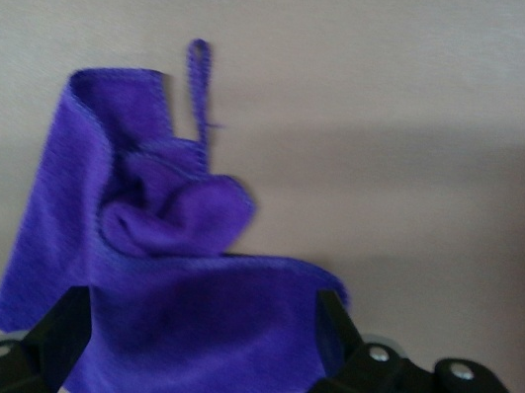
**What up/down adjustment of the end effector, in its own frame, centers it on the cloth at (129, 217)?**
1.5 inches up.

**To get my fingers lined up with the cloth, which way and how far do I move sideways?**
1.1 inches to the left.

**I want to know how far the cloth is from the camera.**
5.7 inches.

